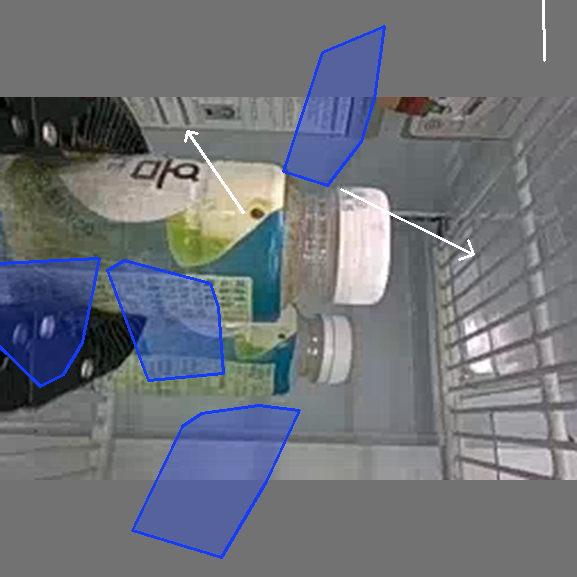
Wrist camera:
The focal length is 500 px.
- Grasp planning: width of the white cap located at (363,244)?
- about 0.6 in
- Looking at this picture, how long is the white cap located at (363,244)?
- about 1.5 in
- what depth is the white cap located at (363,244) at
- about 5.9 in
